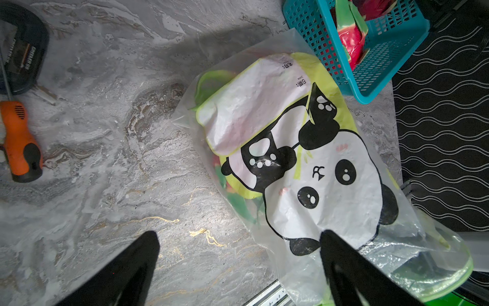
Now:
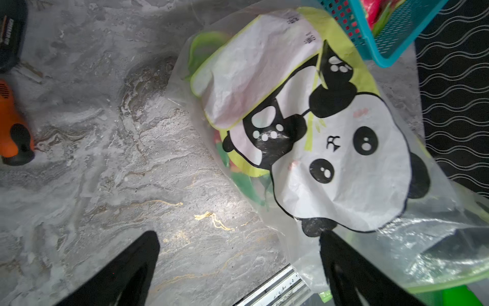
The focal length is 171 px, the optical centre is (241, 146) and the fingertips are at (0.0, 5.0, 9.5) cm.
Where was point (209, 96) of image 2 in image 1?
[212, 126]
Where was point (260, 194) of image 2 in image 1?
[253, 214]
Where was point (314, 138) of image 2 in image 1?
[302, 168]
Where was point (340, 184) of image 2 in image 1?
[323, 210]
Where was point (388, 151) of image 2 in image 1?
[363, 182]
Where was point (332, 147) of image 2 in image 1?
[317, 176]
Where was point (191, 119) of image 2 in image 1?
[192, 141]
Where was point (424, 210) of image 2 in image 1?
[393, 235]
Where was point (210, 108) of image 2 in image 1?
[212, 136]
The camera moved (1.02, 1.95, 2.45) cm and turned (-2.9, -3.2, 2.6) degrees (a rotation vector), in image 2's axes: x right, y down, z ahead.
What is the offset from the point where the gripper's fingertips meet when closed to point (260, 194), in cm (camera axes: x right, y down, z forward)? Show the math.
Match in image 1: (253, 214)
Lens distortion: small, but non-square pixels can throw off triangulation
Estimated depth ~ 23.0 cm
Right of the camera ~ 2.6 cm
Down from the camera ~ 6.1 cm
Offset = (right, down, depth) - fingertips = (2.6, 6.1, 23.0) - (0.0, 5.0, 9.5) = (2.6, 1.1, 13.5) cm
Between the fingers? no
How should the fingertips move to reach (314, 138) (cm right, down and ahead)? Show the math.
Match in image 1: (302, 168)
Lens distortion: small, but non-square pixels can throw off triangulation
Estimated depth ~ 18.8 cm
Right of the camera = (x - centre x) * depth / focal length = (314 - 241) * 18.8 / 171 = 8.0 cm
Down from the camera = (y - centre y) * depth / focal length = (138 - 146) * 18.8 / 171 = -0.9 cm
Offset = (right, down, depth) - fingertips = (8.0, -0.9, 18.8) - (0.0, 5.0, 9.5) = (8.0, -5.9, 9.3) cm
Between the fingers? no
